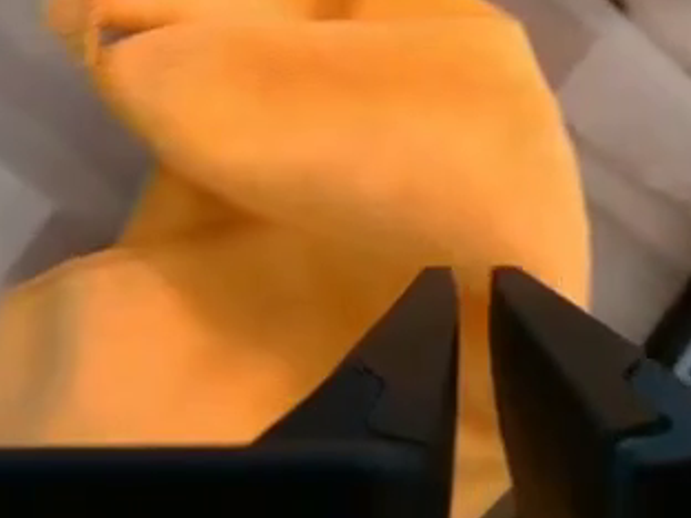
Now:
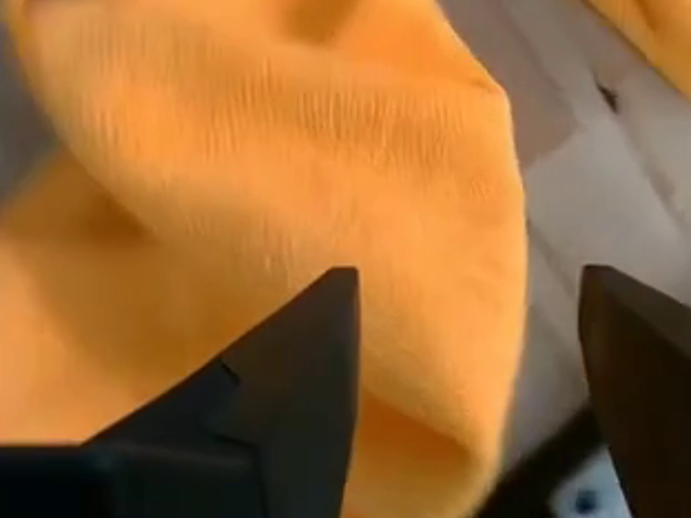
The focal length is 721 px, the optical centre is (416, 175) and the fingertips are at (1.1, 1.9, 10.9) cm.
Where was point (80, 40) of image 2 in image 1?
[152, 69]
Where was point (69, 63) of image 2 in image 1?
[149, 90]
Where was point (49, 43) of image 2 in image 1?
[129, 77]
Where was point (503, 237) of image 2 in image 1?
[544, 133]
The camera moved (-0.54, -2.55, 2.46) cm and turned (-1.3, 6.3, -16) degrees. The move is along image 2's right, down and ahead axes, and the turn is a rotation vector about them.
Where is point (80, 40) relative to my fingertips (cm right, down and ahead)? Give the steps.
Match in image 1: (152, 69)
Lens distortion: small
With the camera's turn undone = (152, 69) rotated by (1.3, -6.3, 16) degrees = (102, -36)
Parallax in y = -36 - 40 = -76 px
Pixels from centre = -36 - 175 = -211 px
Depth = (focal length * move down - pixels from centre * move ahead) / parallax = (721 * (-2.55) - (-211) * 2.46) / (-76) = (-1838.55 - (-519.06)) / (-76) = -1319.49 / (-76) = 17.4 cm
Right of the camera = (x - centre x) * depth / focal length = (80 - 416) * 17.4 / 721 = -8.1 cm
Down from the camera = (y - centre y) * depth / focal length = (40 - 175) * 17.4 / 721 = -3.3 cm
Offset = (right, down, depth) - fingertips = (-8.1, -3.3, 17.4) - (1.1, 1.9, 10.9) = (-9.2, -5.2, 6.5) cm
Would closing now pinch that exact spot? no
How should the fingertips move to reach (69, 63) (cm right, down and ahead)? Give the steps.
Match in image 1: (149, 90)
Lens distortion: small
With the camera's turn undone = (149, 90) rotated by (1.3, -6.3, 16) degrees = (93, -16)
Parallax in y = -16 - 63 = -79 px
Pixels from centre = -16 - 175 = -191 px
Depth = (focal length * move down - pixels from centre * move ahead) / parallax = (721 * (-2.55) - (-191) * 2.46) / (-79) = (-1838.55 - (-469.86)) / (-79) = -1368.69 / (-79) = 17.3 cm
Right of the camera = (x - centre x) * depth / focal length = (69 - 416) * 17.3 / 721 = -8.3 cm
Down from the camera = (y - centre y) * depth / focal length = (63 - 175) * 17.3 / 721 = -2.7 cm
Offset = (right, down, depth) - fingertips = (-8.3, -2.7, 17.3) - (1.1, 1.9, 10.9) = (-9.4, -4.6, 6.4) cm
Would closing now pinch that exact spot? no
